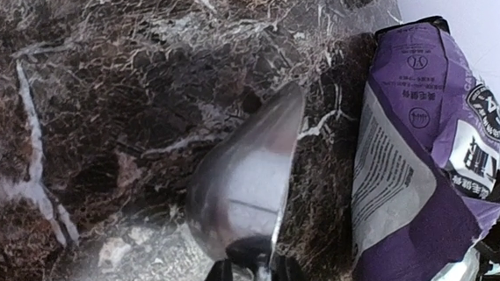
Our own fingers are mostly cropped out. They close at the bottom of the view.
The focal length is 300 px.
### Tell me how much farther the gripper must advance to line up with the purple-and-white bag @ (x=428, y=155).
8.3 centimeters

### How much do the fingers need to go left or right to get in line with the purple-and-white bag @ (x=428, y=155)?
11.4 centimeters right

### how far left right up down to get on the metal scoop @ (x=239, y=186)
0.5 centimeters left; 2.8 centimeters up

